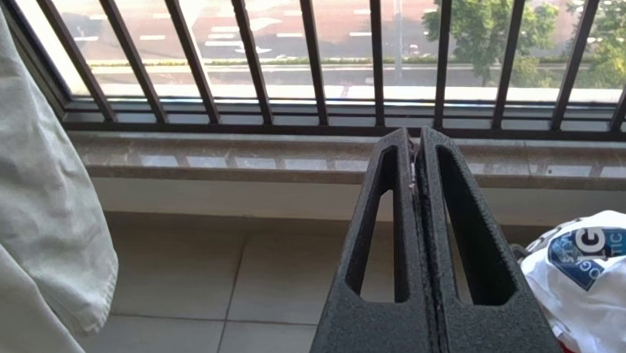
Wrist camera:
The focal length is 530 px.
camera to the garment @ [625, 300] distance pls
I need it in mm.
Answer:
785 mm
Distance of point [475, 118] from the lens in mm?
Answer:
1171 mm
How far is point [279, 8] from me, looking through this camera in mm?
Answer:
1036 mm
